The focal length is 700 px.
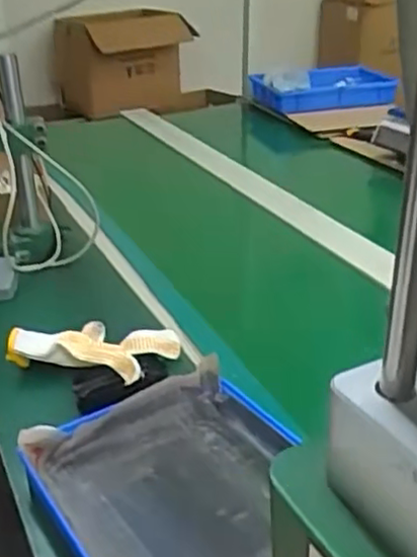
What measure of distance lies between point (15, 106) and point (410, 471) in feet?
3.301

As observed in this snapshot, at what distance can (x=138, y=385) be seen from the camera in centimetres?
75.9

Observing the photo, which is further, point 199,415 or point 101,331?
point 101,331

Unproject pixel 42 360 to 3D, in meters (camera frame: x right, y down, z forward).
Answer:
(-0.201, 0.098, 0.840)

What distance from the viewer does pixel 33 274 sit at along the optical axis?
1.083 m

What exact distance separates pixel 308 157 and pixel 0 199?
0.870 m

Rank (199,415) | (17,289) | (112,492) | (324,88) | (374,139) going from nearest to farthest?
(112,492), (199,415), (17,289), (374,139), (324,88)

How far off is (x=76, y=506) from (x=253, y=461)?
6.95 inches

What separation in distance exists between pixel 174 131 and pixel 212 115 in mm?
324

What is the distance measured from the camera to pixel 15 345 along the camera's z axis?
33.10 inches

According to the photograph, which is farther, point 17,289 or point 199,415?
point 17,289

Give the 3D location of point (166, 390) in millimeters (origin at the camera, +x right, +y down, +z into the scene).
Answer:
(-46, 122, 763)

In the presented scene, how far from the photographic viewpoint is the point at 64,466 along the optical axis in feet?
2.277

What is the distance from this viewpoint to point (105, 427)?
28.25 inches

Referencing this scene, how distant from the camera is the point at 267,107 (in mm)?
1816

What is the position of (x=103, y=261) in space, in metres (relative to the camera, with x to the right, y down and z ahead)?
(-0.173, -0.028, 1.155)

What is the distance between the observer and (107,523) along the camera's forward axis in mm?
635

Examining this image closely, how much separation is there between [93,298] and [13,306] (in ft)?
0.383

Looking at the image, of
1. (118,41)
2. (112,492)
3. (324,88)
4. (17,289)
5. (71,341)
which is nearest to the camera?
(112,492)

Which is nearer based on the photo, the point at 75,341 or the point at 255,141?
the point at 75,341

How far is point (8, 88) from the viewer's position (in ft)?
3.460

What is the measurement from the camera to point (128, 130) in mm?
1894
